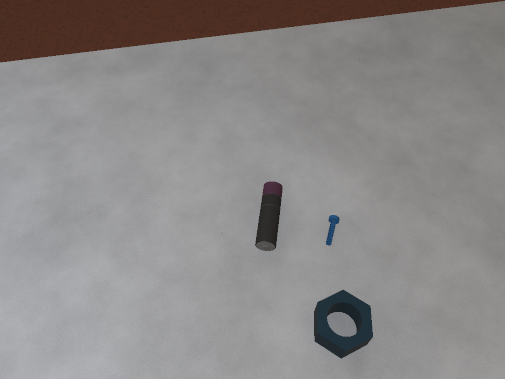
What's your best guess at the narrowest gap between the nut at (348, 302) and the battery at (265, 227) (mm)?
48

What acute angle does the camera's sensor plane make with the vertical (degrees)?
55

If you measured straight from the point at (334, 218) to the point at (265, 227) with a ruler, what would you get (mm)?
51

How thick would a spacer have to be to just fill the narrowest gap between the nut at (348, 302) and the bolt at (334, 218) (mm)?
38

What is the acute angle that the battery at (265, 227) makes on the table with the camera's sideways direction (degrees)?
83

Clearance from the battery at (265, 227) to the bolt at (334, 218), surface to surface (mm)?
34

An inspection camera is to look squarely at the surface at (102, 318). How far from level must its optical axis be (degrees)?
90

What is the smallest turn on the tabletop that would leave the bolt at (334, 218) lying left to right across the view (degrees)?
73

